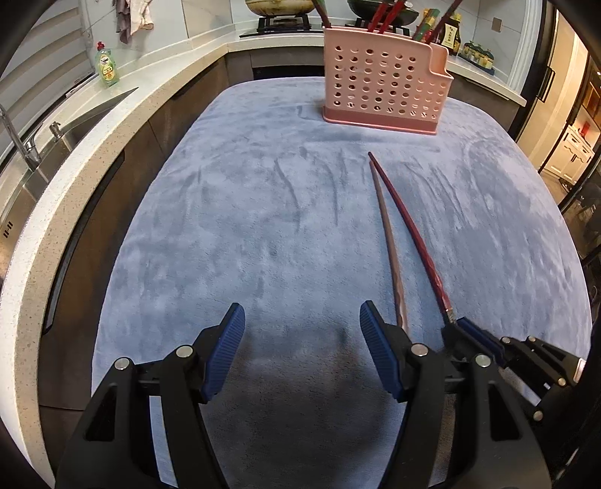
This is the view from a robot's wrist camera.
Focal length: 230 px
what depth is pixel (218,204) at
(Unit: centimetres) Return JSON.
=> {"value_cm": 22.9}
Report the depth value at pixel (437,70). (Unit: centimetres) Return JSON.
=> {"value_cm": 23.1}
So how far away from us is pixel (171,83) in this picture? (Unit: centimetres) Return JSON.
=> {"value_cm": 34.6}
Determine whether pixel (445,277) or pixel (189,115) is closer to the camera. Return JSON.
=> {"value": "pixel (445,277)"}
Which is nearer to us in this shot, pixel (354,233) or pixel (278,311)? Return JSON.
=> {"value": "pixel (278,311)"}
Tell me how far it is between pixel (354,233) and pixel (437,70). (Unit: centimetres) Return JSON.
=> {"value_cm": 30.4}
